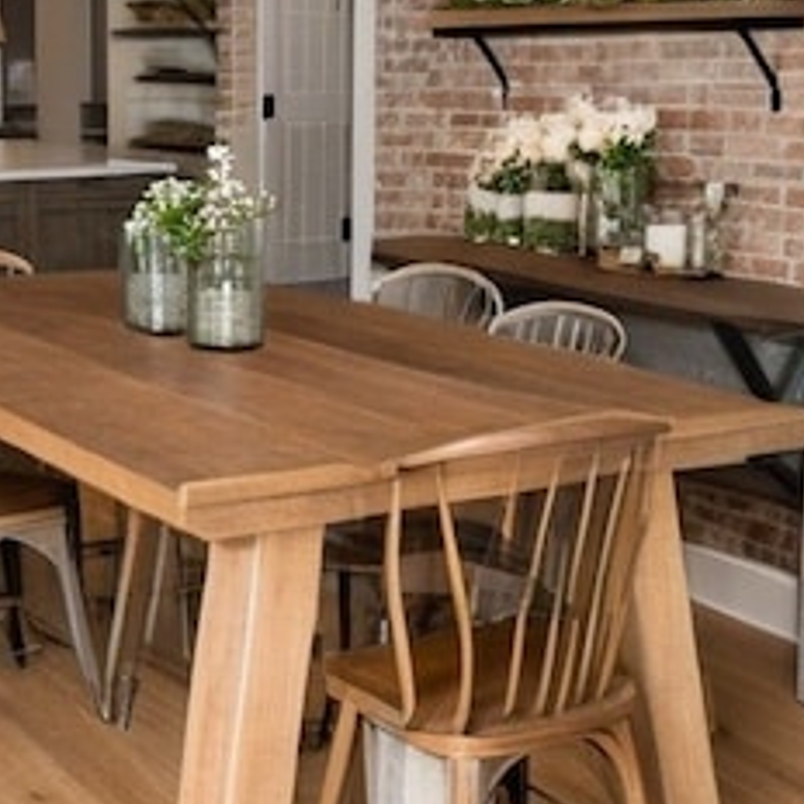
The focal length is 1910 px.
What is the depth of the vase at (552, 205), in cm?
545.7
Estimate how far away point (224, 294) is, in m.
3.807
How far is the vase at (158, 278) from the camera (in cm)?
398.6
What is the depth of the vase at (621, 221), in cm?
521.9
